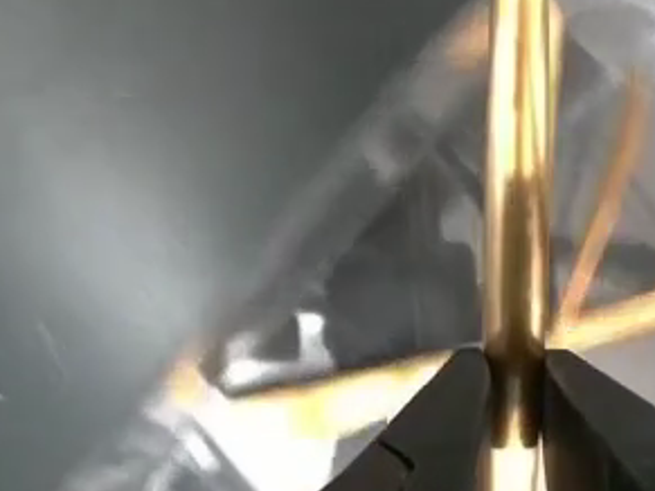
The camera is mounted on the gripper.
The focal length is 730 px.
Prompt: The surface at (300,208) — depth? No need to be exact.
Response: 21 centimeters

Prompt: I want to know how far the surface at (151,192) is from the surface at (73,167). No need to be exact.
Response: 2 centimeters

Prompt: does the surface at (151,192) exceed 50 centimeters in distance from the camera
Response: no

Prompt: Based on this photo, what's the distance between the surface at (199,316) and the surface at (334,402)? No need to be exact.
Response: 5 centimeters

